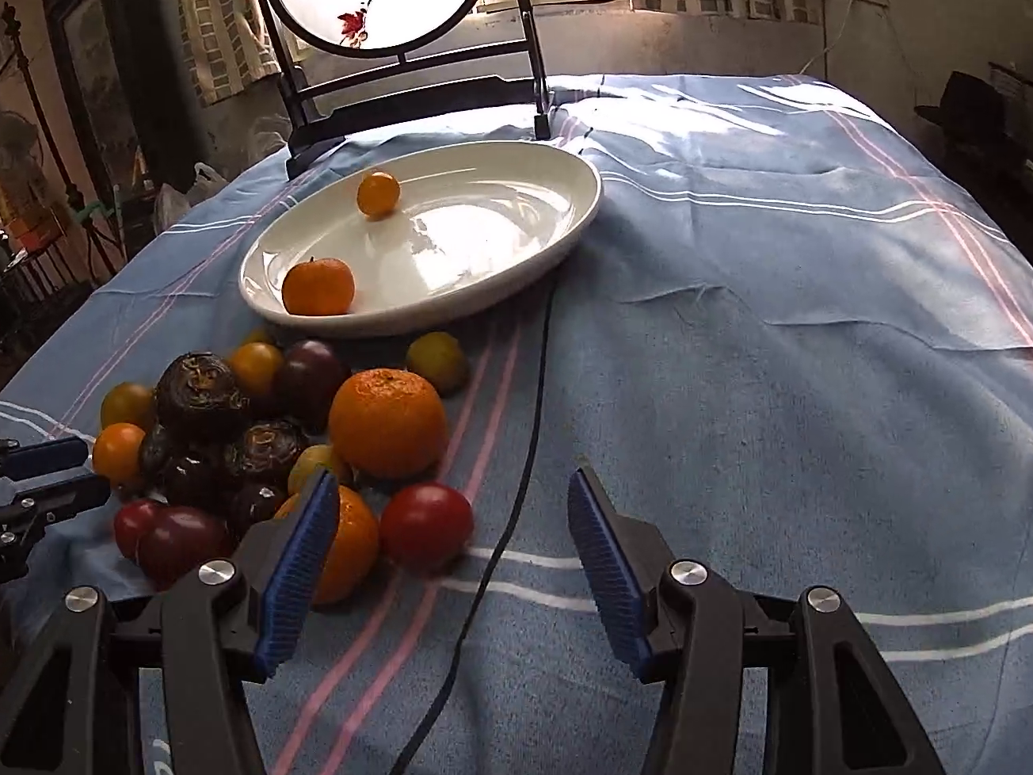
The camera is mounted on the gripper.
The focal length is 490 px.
Query: In a top-to-bottom list of what's in the photo, would the red tomato located at (x=425, y=523) be placed after the mandarin located at (x=318, y=284)?
Result: yes
Query: A hand reaching in from which edge of the photo is more likely to knock the mandarin located at (x=318, y=284), right or left?
Result: left
Query: Where should a text box go to avoid covering the mandarin located at (x=318, y=284), right or left?
Result: right
